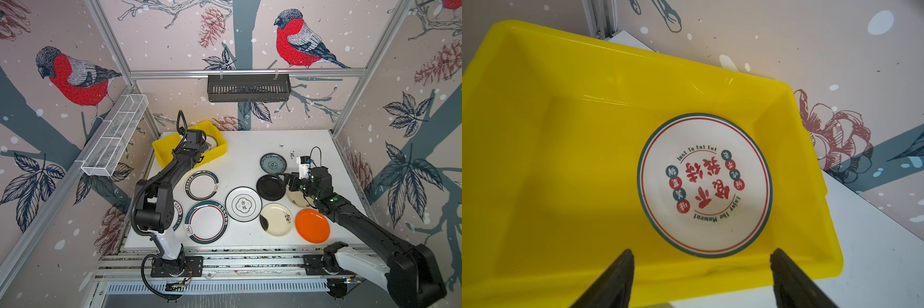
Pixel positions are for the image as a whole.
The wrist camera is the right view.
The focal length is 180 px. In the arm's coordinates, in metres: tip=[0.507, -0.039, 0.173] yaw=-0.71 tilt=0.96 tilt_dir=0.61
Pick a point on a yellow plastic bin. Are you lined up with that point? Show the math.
Yellow plastic bin: pixel (558, 165)
Spot straight below the gripper: (662, 252)
Offset right in the image ≈ -0.137 m
Offset up in the image ≈ 0.092 m
Image right, in the arm's axes = (cos(yaw), sin(yaw)) = (cos(-0.71), sin(-0.71)) = (0.758, -0.652)
Image up, in the arm's axes = (-sin(yaw), cos(yaw)) = (0.652, 0.758)
Move = offset right × image right + offset up × image up = -0.137 × (0.758, -0.652) + 0.092 × (0.652, 0.758) = (-0.044, 0.159) m
New position = tip + move = (0.507, -0.039) + (-0.044, 0.159) = (0.463, 0.120) m
Distance to move = √((-0.044)² + 0.159²) = 0.165 m
Lined up (within 0.02 m)? 0.165 ≥ 0.02, so no
